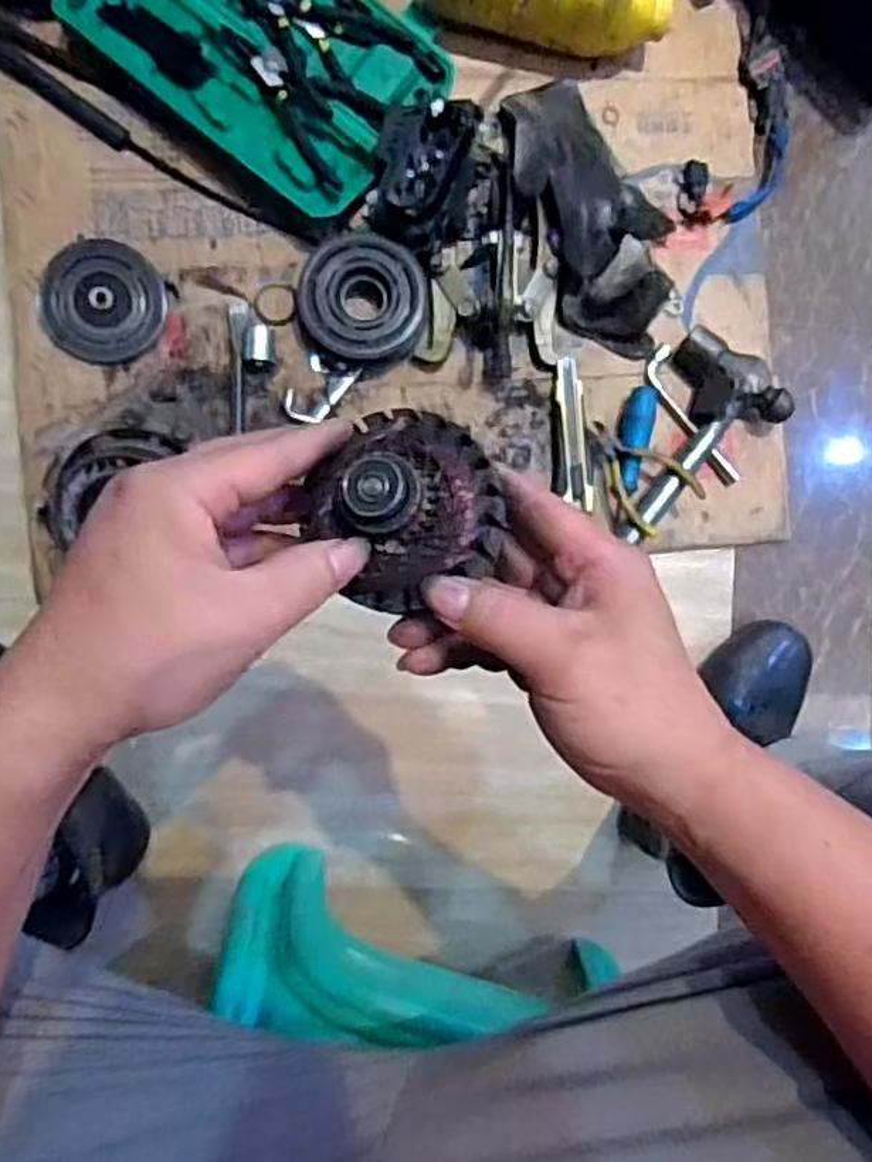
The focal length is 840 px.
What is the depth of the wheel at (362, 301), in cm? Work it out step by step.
Edges: (361, 232), (361, 369)
Physical span ≈ 12.3 cm
Span in pixels = 369 − 232 = 137 px
Distance from the camera = focal length × physical span ÷ span in pixels = 840 × 12.3 ÷ 137 = 75.4 cm
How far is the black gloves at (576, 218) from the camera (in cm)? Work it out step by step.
Edges: (544, 83), (639, 357)
Physical span ≈ 26.5 cm
Span in pixels = √((639 − 544)² + (357 − 83)²) = 290 px
Distance from the camera = focal length × physical span ÷ span in pixels = 840 × 26.5 ÷ 290 = 76.8 cm
